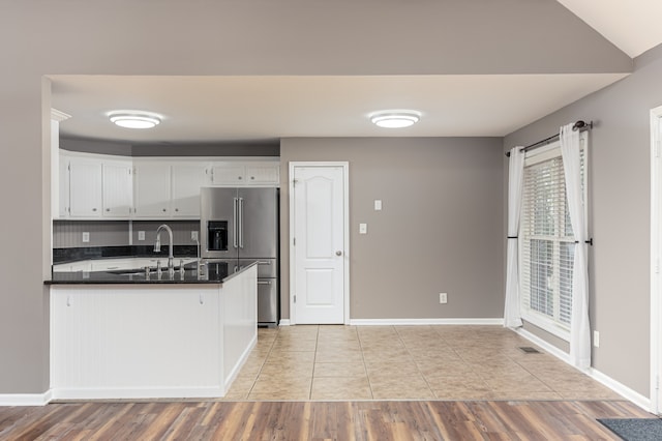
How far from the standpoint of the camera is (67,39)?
10.8 feet

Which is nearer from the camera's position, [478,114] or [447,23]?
[447,23]

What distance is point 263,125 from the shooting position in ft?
16.6

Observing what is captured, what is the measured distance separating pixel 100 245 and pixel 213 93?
3.69m

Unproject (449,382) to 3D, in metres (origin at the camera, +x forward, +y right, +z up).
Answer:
(3.70, 0.92, -1.26)

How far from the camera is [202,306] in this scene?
11.0 feet

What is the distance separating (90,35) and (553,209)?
13.8 feet

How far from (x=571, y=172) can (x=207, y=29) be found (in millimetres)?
3030

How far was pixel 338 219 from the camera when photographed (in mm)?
5801

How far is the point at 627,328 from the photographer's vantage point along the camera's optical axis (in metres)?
3.38

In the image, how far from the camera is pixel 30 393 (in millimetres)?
3268

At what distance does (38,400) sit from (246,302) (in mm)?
1730

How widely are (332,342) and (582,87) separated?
3.26 meters

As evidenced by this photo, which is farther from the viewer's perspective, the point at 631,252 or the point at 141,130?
the point at 141,130

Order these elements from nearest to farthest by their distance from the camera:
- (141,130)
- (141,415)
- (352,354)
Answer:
(141,415) → (352,354) → (141,130)

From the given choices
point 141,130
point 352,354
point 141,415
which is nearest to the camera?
point 141,415

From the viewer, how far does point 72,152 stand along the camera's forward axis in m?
5.78

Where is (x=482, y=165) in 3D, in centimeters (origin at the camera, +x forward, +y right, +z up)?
(576, 183, 67)

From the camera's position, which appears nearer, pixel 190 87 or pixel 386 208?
pixel 190 87

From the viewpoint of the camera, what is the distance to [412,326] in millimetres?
5672

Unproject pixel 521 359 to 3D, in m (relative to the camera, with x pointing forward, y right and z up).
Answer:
(4.32, 1.73, -1.26)

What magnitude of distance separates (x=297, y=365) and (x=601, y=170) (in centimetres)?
294

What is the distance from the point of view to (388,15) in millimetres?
3328
